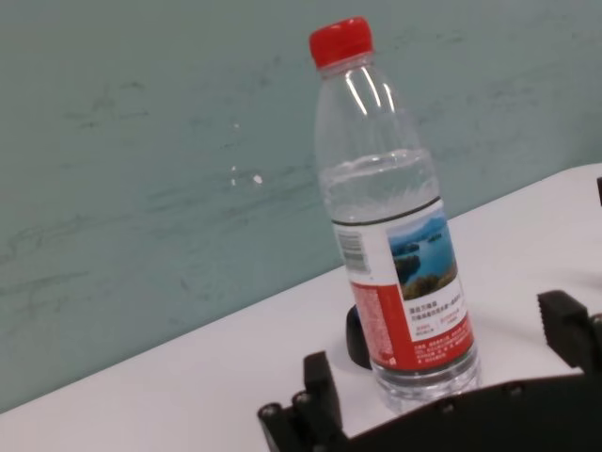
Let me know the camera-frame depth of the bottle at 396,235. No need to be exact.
29 cm.
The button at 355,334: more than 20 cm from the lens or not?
Yes.
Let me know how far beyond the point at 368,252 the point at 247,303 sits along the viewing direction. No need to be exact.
29 cm.
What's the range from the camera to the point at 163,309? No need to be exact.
55 cm.
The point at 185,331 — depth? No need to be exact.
57 cm.
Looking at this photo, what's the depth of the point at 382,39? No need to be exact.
63 cm.
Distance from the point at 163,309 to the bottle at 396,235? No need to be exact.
33 cm.
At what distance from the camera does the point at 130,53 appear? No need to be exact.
51 cm.
